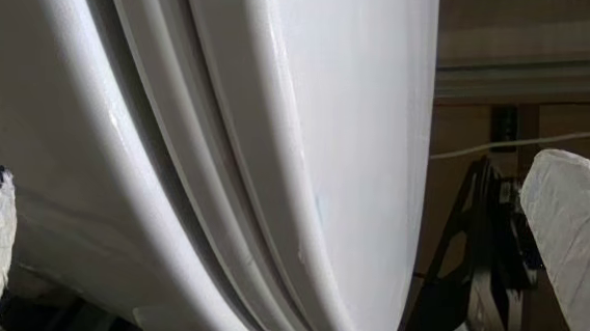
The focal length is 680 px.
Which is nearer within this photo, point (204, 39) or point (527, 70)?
point (204, 39)

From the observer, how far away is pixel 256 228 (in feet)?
0.627

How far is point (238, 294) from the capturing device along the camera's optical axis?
0.701ft

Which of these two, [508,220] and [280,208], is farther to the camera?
[508,220]

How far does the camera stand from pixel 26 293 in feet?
1.662

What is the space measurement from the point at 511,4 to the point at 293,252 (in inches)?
57.66

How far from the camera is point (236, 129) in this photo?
0.165 m

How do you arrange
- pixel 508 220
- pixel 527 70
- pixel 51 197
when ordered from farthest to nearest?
pixel 527 70 > pixel 508 220 > pixel 51 197

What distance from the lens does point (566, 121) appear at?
48.53 inches

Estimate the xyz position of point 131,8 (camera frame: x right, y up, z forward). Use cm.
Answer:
(-3.6, 3.4, 14.5)

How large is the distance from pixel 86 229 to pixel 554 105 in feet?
3.769

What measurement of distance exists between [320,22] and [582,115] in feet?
3.728

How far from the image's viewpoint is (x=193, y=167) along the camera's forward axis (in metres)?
0.171

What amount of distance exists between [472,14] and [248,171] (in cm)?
147.7

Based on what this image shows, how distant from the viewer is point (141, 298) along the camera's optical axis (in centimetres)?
22.6

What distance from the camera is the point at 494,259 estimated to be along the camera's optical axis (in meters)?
0.660

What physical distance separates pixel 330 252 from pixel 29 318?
1.199 ft

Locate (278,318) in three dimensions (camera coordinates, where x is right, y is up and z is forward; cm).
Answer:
(-0.6, -5.2, 22.6)

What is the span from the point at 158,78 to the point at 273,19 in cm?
2.9

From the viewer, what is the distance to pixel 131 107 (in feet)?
0.533

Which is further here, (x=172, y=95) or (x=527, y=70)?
(x=527, y=70)

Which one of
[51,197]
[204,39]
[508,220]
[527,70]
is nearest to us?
[204,39]

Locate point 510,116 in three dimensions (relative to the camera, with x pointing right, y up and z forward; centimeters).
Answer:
(37.5, 8.4, 126.1)
